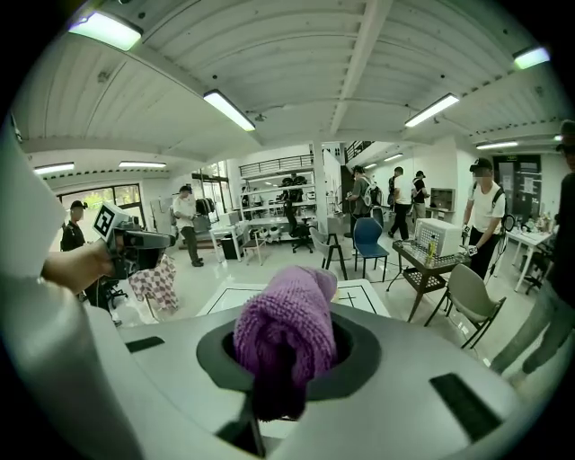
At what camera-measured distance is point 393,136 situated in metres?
2.85

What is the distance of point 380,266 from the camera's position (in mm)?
2040

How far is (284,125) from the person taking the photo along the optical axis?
274.5cm

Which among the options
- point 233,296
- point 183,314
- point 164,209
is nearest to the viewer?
point 233,296

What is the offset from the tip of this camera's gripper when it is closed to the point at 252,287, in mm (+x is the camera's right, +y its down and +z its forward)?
(-198, 251, 608)

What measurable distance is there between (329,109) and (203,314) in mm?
3524

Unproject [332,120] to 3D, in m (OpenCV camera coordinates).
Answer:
(0.991, -2.575, 2.533)

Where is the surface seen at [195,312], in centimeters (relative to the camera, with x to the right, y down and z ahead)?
(-130.8, 110.5, 150.3)

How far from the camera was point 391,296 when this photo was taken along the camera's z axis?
4.578ft

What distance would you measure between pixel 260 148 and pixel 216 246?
2.92m

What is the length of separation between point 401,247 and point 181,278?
3.73 metres

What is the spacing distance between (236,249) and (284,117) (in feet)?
9.98

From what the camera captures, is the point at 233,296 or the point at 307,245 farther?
the point at 307,245

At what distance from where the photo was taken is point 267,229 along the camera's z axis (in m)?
3.85

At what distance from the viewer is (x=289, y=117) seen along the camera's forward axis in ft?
7.89

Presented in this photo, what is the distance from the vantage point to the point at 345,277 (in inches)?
64.63

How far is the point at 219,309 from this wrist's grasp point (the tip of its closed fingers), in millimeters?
633

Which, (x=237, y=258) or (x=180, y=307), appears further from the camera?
(x=237, y=258)

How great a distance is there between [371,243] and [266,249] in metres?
2.43

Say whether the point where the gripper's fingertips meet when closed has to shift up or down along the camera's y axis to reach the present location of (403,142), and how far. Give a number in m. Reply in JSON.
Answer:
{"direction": "up", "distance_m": 2.741}

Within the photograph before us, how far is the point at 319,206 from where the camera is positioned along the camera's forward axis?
11.538 feet

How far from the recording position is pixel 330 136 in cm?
313.8

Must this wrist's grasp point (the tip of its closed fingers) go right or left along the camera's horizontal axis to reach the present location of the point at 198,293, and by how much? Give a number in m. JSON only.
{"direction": "left", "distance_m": 1.525}

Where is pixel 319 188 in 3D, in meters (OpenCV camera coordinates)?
(0.773, -1.161, 3.413)

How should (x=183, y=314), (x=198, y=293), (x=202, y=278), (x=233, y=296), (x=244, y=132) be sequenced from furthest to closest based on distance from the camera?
1. (x=244, y=132)
2. (x=202, y=278)
3. (x=198, y=293)
4. (x=183, y=314)
5. (x=233, y=296)

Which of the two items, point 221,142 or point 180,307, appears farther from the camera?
point 221,142

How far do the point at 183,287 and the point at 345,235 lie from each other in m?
4.09
